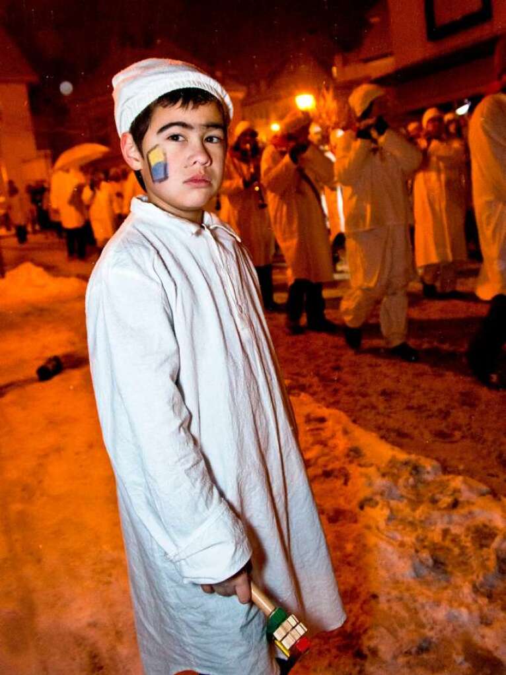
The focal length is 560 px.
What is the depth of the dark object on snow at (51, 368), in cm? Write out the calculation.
Edges: (36, 376), (62, 360)
Actual span: about 30.1 cm
Apparent span = sqrt((62 - 36)^2 + (376 - 360)^2) = 31 px
Distance = focal length * actual span / apparent span = 560 * 30.1 / 31 = 543.7 cm
